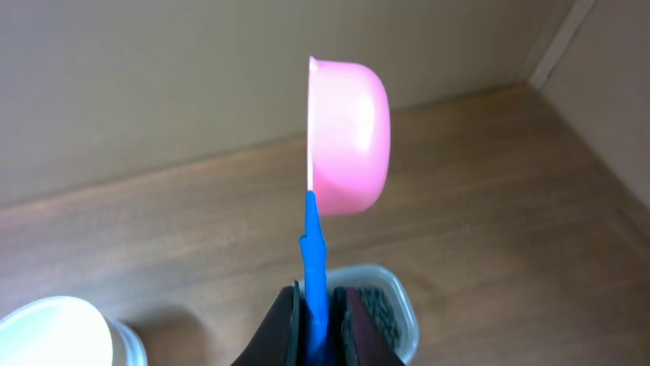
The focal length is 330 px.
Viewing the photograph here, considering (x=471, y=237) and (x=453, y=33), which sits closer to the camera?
(x=471, y=237)

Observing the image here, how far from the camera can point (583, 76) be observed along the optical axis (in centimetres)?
54.2

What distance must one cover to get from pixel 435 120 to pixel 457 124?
41mm

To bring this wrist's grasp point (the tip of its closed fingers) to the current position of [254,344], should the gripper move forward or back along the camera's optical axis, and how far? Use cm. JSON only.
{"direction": "back", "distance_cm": 3.3}

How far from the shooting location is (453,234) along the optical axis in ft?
1.610

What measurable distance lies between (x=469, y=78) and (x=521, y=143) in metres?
0.153

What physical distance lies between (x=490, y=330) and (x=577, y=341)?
0.102m

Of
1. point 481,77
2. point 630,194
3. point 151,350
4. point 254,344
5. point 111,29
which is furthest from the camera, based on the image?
point 481,77

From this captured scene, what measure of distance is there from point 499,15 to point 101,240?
2.418ft

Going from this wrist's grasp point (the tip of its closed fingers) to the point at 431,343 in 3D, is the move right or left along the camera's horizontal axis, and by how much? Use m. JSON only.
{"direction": "right", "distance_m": 0.139}

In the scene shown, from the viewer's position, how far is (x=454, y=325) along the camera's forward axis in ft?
1.387

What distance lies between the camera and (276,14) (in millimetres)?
432

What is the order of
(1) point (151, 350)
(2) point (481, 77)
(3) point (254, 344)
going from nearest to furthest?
(3) point (254, 344)
(1) point (151, 350)
(2) point (481, 77)

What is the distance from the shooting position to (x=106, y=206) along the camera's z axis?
565 millimetres

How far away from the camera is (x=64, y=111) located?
18.36 inches

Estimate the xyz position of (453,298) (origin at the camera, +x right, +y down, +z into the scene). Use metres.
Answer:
(0.178, 0.156, 0.442)

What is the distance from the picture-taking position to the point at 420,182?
1.786 feet

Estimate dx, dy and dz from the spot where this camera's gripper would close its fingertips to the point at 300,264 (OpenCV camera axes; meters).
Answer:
(-0.031, 0.086, 0.389)

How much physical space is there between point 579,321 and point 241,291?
0.445 m

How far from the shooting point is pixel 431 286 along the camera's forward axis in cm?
45.2

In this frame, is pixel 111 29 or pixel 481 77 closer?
pixel 111 29

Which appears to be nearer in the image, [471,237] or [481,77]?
[471,237]

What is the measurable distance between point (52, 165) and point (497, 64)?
796mm

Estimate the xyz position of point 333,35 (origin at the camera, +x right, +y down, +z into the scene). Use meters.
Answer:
(0.017, -0.213, 0.476)

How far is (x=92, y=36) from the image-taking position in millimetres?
396

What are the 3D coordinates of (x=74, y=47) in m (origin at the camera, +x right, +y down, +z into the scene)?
(-0.304, -0.166, 0.401)

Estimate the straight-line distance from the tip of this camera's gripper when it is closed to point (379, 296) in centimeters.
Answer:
34.9
